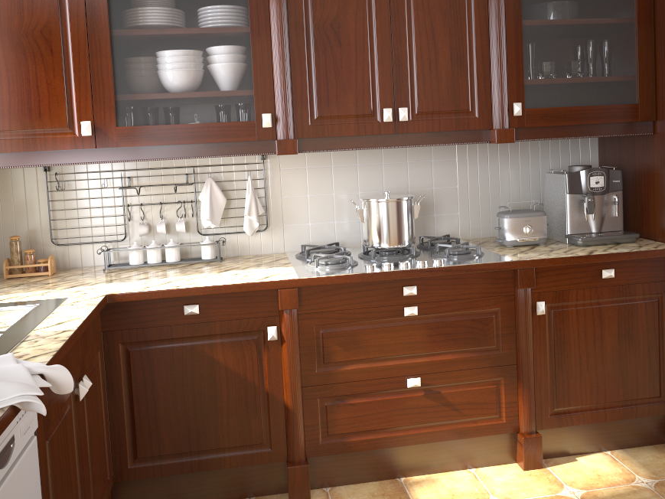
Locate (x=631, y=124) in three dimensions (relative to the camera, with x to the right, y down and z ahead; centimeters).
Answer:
(122, -51, 272)

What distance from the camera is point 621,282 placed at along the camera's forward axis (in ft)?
8.73

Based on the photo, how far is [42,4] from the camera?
7.59ft

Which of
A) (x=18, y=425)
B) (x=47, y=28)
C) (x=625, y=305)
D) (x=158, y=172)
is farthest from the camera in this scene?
(x=158, y=172)

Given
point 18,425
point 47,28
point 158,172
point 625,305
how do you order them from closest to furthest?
point 18,425
point 47,28
point 625,305
point 158,172

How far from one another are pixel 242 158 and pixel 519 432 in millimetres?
1591

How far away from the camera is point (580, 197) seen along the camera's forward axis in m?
2.82

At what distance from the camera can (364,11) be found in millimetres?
2477

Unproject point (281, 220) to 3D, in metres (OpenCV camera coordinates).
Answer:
(-0.23, -0.13, 3.01)

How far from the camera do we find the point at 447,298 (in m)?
2.56

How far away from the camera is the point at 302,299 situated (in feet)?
8.15

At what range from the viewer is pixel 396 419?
2.60m

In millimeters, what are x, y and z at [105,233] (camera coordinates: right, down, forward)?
(-971, -69, 2909)

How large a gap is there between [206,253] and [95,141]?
68 centimetres

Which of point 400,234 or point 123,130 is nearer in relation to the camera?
point 123,130

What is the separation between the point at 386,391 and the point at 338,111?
1.07 m

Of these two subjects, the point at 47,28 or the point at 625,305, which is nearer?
the point at 47,28

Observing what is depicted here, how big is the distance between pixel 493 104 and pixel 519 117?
0.12 metres

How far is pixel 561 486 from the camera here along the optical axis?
2.54 metres

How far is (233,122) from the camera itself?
2.47 meters

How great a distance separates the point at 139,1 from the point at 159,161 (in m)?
0.74

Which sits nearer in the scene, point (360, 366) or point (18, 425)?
point (18, 425)

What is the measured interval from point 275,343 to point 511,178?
140 centimetres
